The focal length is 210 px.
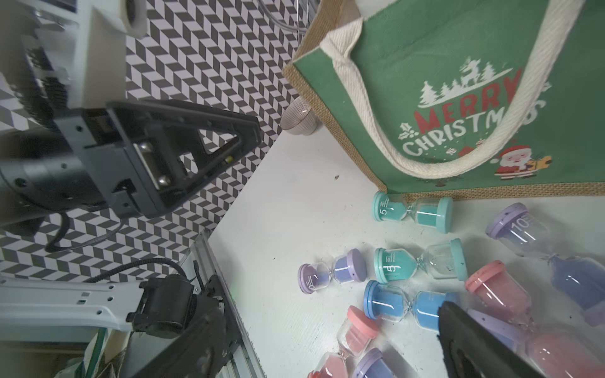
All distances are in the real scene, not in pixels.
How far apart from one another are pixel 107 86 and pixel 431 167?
0.848 feet

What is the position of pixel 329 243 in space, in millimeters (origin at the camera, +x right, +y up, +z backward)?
(25, -77, -380)

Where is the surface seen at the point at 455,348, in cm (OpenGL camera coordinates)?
(4.8, -4.8, -7.2)

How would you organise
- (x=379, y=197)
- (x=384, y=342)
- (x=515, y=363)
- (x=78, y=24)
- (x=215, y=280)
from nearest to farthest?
1. (x=515, y=363)
2. (x=78, y=24)
3. (x=384, y=342)
4. (x=379, y=197)
5. (x=215, y=280)

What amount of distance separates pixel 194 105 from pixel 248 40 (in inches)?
22.01

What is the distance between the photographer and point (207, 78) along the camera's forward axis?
0.550 metres

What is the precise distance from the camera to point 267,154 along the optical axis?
2.199ft

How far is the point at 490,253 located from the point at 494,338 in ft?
0.766

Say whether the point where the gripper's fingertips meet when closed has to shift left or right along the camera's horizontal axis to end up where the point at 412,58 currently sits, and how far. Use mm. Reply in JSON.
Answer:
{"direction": "right", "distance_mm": 63}

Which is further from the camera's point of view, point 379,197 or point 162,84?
point 162,84

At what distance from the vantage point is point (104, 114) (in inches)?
4.89

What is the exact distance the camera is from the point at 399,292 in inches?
10.09

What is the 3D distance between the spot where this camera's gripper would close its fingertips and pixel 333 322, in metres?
0.246

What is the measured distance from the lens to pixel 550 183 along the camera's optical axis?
226 mm

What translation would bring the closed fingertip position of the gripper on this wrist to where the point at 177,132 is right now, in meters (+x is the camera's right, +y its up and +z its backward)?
(-0.107, 0.096, -0.061)

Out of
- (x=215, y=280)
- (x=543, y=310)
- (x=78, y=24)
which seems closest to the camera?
(x=78, y=24)

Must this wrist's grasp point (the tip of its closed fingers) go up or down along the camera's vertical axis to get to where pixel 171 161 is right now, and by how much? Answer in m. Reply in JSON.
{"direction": "up", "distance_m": 0.074}

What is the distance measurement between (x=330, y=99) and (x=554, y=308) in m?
0.279

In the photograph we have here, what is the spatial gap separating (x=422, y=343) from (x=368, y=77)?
10.48 inches

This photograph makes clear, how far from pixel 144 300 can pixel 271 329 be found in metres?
0.211

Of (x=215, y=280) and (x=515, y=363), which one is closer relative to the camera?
(x=515, y=363)

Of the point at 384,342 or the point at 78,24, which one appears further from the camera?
the point at 384,342

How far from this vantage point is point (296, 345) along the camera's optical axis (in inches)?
12.74

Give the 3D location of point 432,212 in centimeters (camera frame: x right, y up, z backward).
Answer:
(15.0, -1.7, -27.1)

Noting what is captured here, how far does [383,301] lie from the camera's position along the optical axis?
254 millimetres

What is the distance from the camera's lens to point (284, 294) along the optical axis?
0.381m

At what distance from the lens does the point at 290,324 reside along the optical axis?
34.5cm
